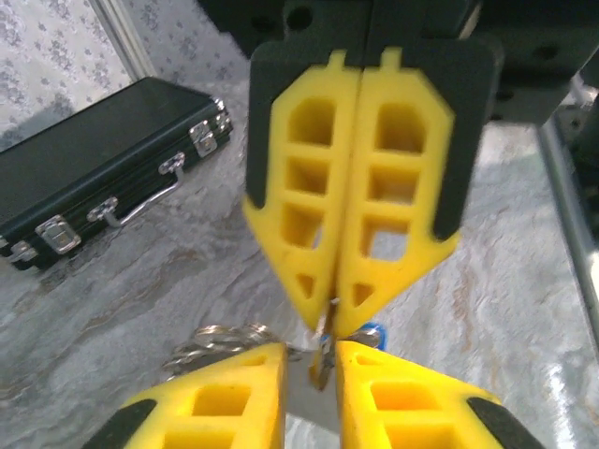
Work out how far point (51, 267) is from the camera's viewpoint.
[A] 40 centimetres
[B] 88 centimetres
[A]
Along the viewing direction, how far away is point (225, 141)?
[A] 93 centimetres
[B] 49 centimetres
[B]
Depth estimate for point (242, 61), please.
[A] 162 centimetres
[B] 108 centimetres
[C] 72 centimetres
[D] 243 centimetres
[C]
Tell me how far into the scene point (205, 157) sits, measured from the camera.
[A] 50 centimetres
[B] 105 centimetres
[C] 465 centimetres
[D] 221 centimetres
[A]
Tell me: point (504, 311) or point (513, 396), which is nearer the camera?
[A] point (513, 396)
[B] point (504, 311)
[A]
